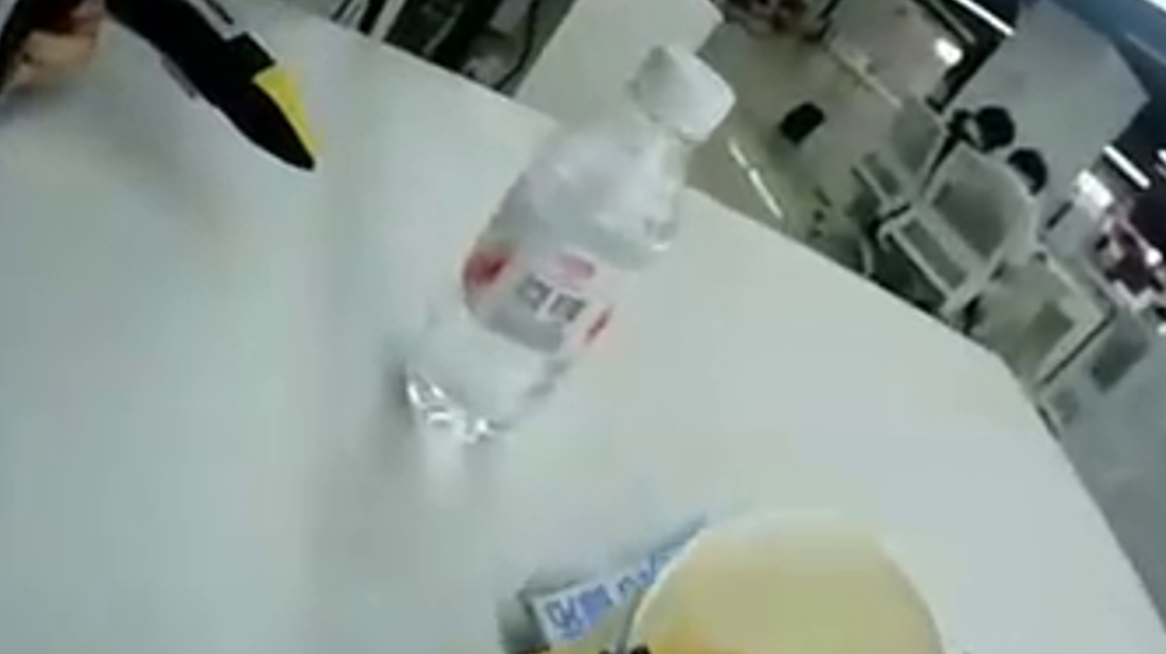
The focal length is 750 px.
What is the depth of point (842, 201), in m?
3.845
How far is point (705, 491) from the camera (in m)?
0.383
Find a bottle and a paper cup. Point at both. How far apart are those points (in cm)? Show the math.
Bottle: at (593, 208), depth ~ 24.0 cm
Paper cup: at (803, 592), depth ~ 13.5 cm
Difference in the image plane ~ 9.9 cm
Depth difference = 24.0 - 13.5 = 10.5 cm
Total distance = sqrt(difference in the image plane**2 + depth difference**2) = sqrt(9.9**2 + 10.5**2) = 14.4 cm
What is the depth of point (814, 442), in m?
0.491
